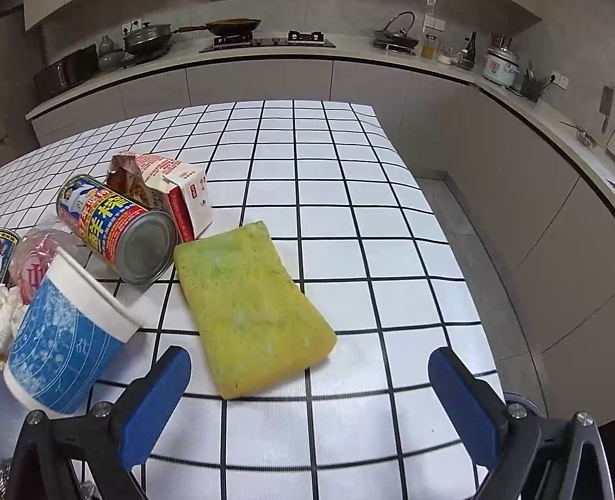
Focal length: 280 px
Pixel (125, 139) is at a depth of 0.34 m.
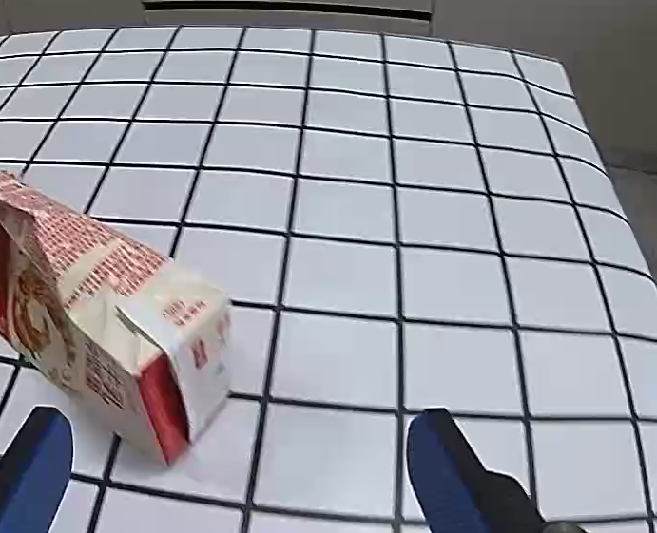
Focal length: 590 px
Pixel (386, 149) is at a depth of 0.28 m.
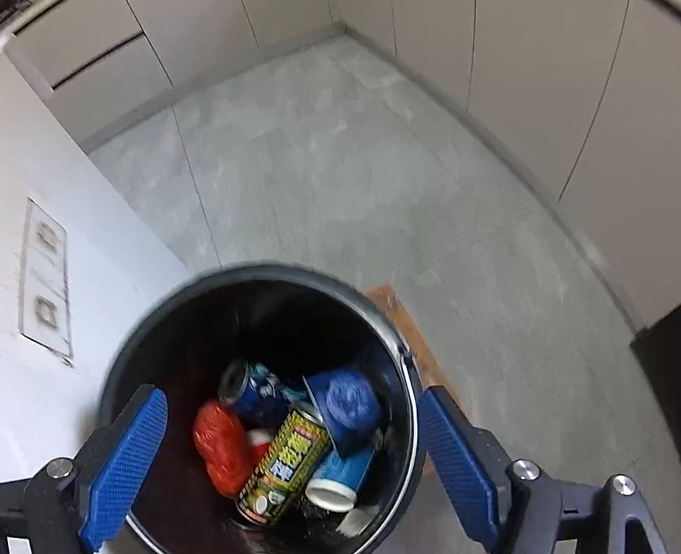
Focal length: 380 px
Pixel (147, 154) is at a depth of 1.40 m.
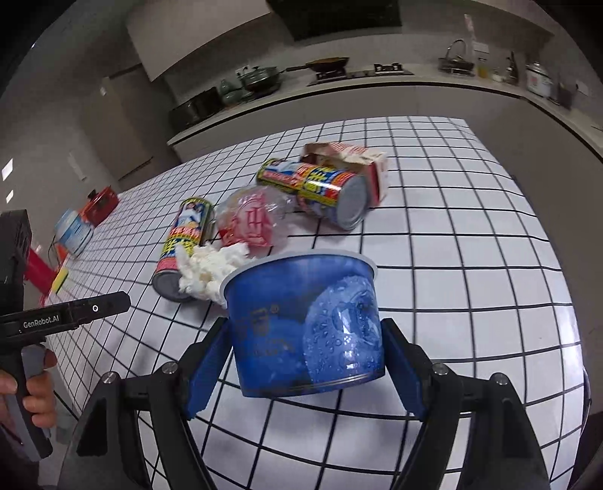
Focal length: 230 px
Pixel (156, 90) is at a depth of 1.55 m.
